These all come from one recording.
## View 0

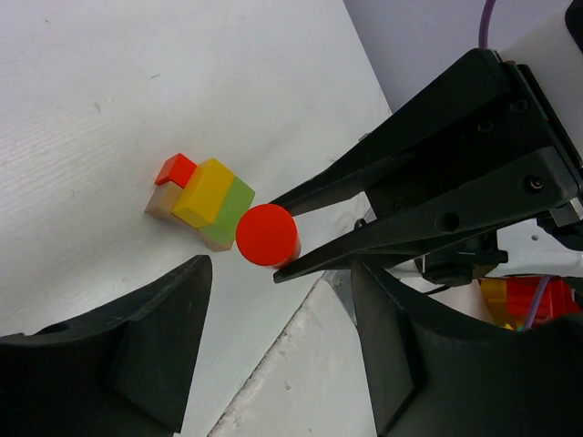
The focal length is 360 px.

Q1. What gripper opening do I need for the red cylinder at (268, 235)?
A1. 25 millimetres.

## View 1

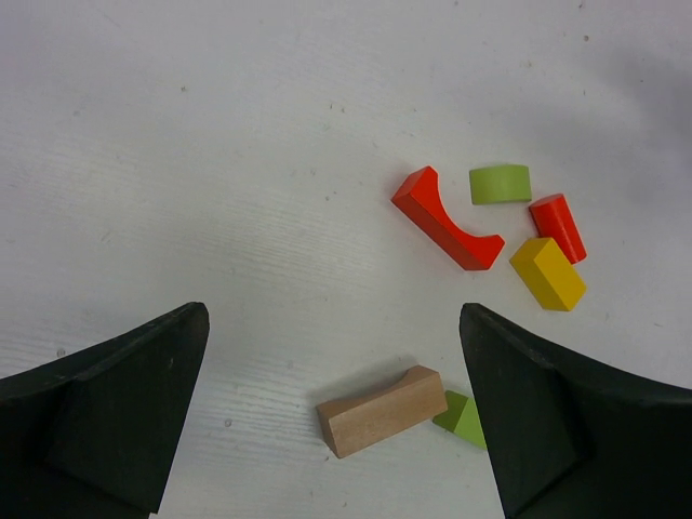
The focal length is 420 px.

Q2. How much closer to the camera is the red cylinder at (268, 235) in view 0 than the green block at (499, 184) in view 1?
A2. 152 millimetres.

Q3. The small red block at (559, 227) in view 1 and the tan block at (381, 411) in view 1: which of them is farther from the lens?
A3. The small red block.

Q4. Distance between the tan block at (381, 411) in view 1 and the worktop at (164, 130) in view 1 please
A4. 200 millimetres.

